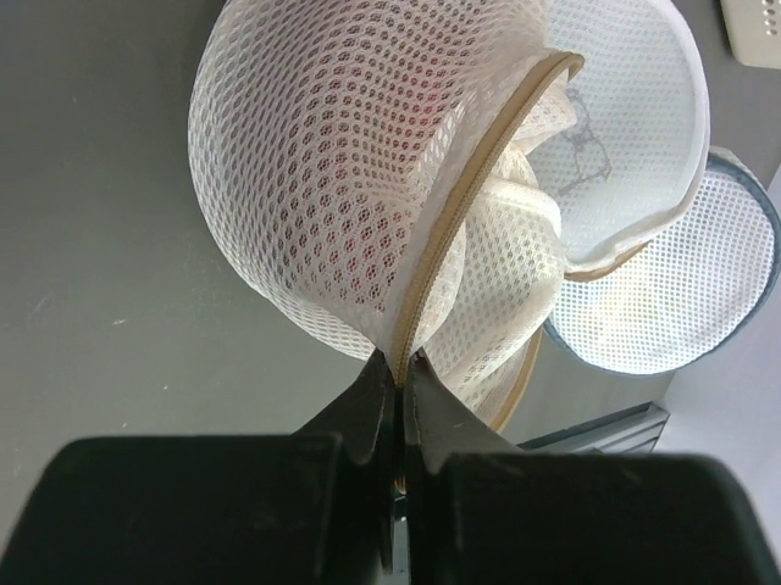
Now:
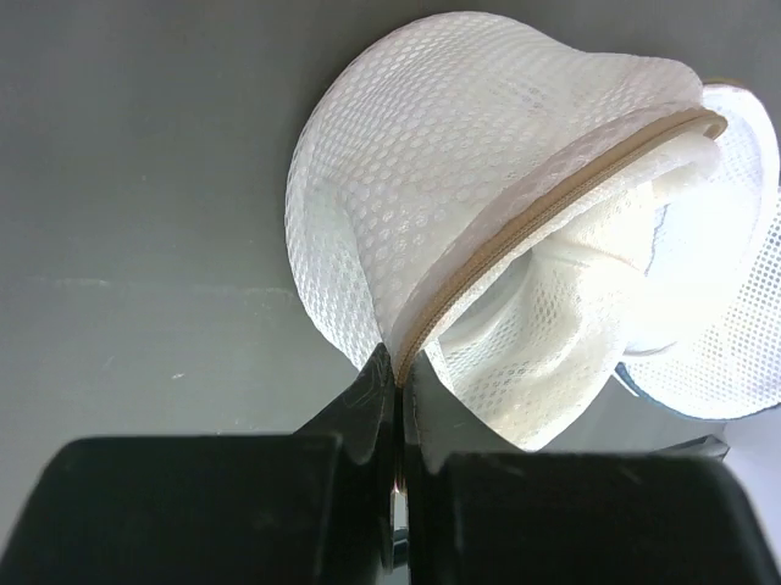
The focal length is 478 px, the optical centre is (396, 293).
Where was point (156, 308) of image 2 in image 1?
[85, 240]
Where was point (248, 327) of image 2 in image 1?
[187, 266]
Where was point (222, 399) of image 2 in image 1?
[162, 345]
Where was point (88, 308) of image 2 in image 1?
[6, 235]
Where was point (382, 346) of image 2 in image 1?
moved
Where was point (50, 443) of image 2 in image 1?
out of view
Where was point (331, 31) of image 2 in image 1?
out of view
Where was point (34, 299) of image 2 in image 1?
out of view
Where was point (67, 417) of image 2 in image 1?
out of view
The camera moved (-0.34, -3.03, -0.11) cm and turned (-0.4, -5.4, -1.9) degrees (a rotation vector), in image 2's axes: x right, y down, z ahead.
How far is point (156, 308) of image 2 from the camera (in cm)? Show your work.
In image 1: (85, 240)
Lens distortion: small
Without the rotation = (85, 240) rotated by (0.4, 5.4, 1.9) degrees = (147, 231)
Disparity in y = 231 - 308 = -77 px
Pixels from centre = 231 - 293 = -62 px
Depth = (focal length × move down - pixels from centre × move ahead) / disparity = (478 × (-3.03) - (-62) × (-0.11)) / (-77) = (-1448.34 - 6.82) / (-77) = -1455.16 / (-77) = 18.9 cm
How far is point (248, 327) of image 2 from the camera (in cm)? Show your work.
In image 1: (187, 266)
Lens distortion: small
Without the rotation = (187, 266) rotated by (0.4, 5.4, 1.9) degrees = (240, 258)
Disparity in y = 258 - 327 = -69 px
Pixels from centre = 258 - 293 = -35 px
Depth = (focal length × move down - pixels from centre × move ahead) / disparity = (478 × (-3.03) - (-35) × (-0.11)) / (-69) = (-1448.34 - 3.85) / (-69) = -1452.19 / (-69) = 21.0 cm
